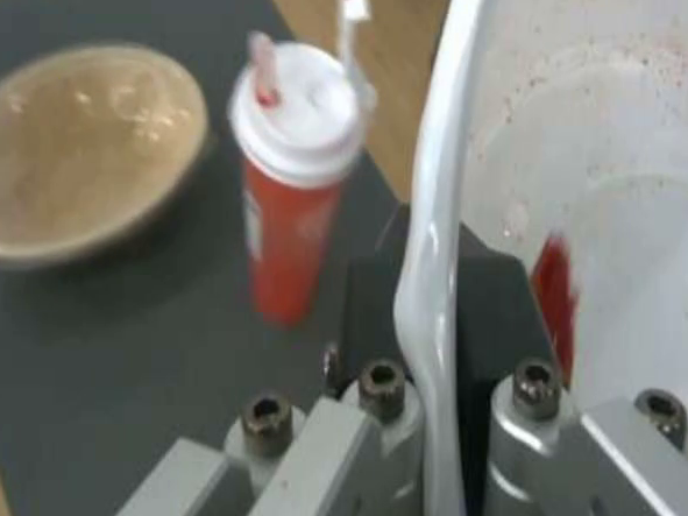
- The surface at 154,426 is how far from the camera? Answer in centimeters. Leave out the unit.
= 46.1
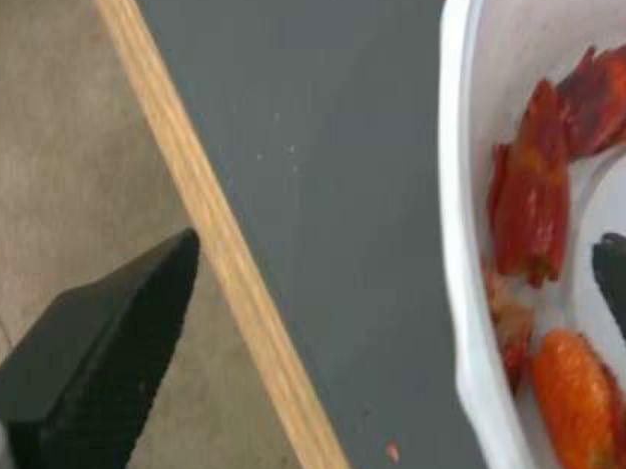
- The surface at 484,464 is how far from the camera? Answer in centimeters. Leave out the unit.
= 16.8
